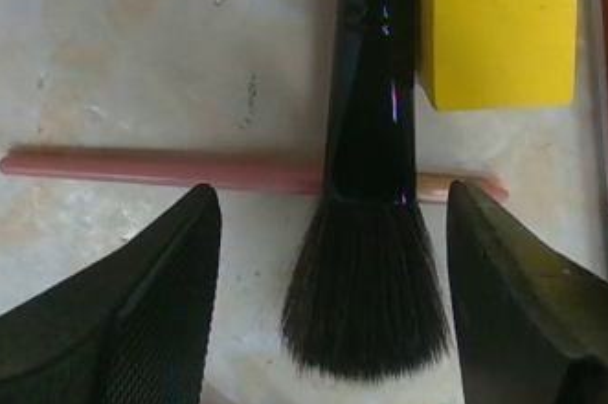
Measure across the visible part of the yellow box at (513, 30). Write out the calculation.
Real size ~ 2.6 cm
Edge pixels: (423, 30), (575, 30)
Apparent size = 575 - 423 = 152 px
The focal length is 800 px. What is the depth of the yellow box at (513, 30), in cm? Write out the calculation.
Depth = focal length * real size / apparent size = 800 * 2.6 / 152 = 13.7 cm
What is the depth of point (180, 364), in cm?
10.8
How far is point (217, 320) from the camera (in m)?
0.18
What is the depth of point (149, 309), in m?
0.09
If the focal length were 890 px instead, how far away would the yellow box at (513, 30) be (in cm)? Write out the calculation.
Depth = focal length * real size / apparent size = 890 * 2.6 / 152 = 15.2 cm
